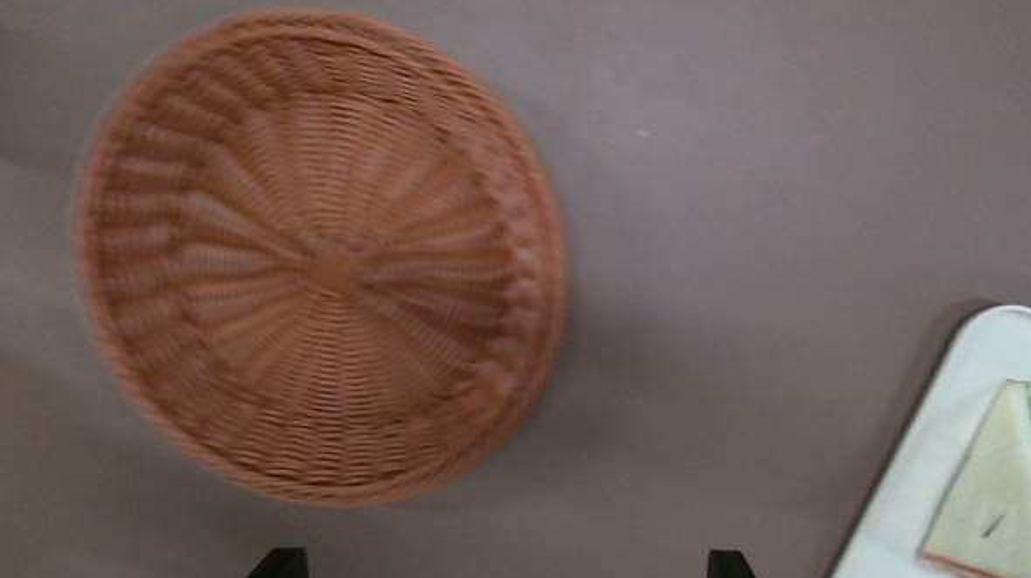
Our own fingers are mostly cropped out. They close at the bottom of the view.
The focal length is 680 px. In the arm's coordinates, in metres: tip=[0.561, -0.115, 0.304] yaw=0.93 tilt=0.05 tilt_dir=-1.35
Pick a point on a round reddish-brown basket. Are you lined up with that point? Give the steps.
Round reddish-brown basket: pixel (324, 259)
Where the gripper would land: (553, 349)
Error right in the image: about -0.151 m
Error up in the image: about 0.050 m
Image right, in the arm's axes = (cos(yaw), sin(yaw)) = (cos(0.93), sin(0.93)) = (0.598, 0.802)
Image up, in the arm's axes = (-sin(yaw), cos(yaw)) = (-0.802, 0.598)
Move = error right * image right + error up * image up = -0.151 * (0.598, 0.802) + 0.050 * (-0.802, 0.598) = (-0.130, -0.091) m
Target = tip + move = (0.561, -0.115) + (-0.130, -0.091) = (0.431, -0.206) m
Distance to move = sqrt((-0.130)^2 + (-0.091)^2) = 0.159 m
Lined up (within 0.02 m)? 0.159 >= 0.02, so no
